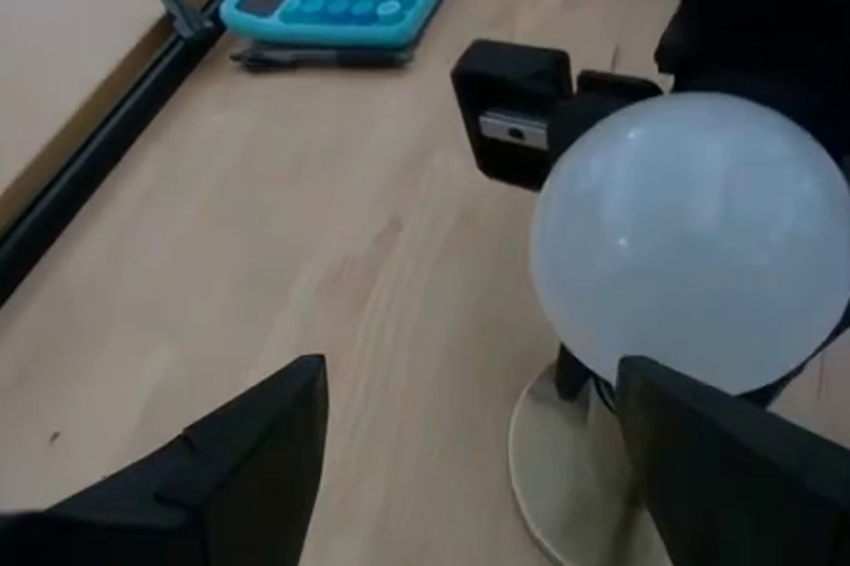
Sideways adjustment for the bulb in inches?

2 in right

How much does the wrist need to advance for the fingertips to be even with the bulb in inches?

~1 in

